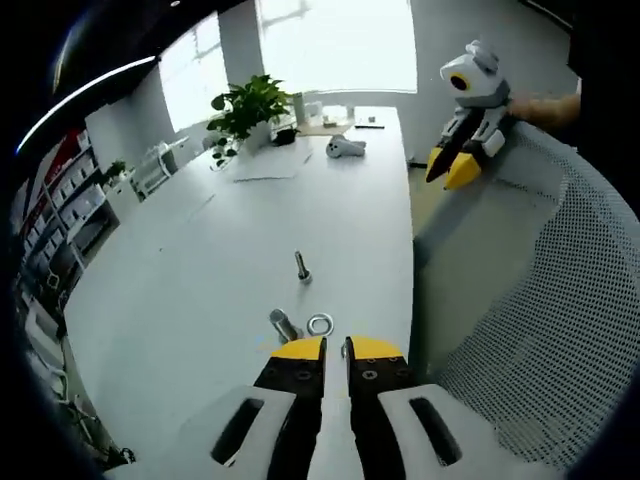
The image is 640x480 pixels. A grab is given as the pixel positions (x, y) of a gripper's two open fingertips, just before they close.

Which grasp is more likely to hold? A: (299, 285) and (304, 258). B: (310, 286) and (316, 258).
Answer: A

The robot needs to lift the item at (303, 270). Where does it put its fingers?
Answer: [[292, 272], [314, 271]]

